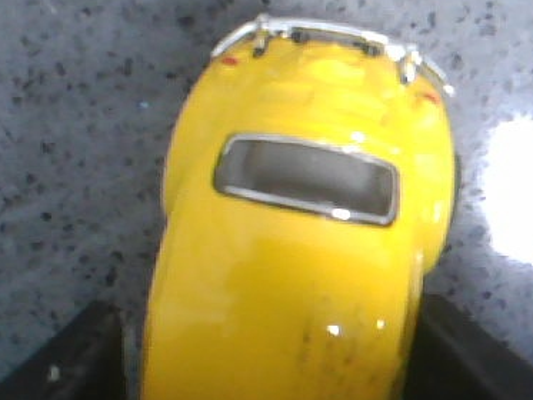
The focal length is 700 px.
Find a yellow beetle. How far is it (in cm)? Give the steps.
Position in the image: (309, 189)
Edges: (155, 276), (413, 325)
Size in pixels = sqrt((413 - 155)^2 + (325 - 276)^2) = 263 px
Real size ≈ 3.7 cm
Depth = focal length * real size / size in pixels = 700 * 3.7 / 263 = 9.8 cm
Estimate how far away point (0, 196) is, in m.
0.134
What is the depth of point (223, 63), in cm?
11.5
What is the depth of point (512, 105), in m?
0.122
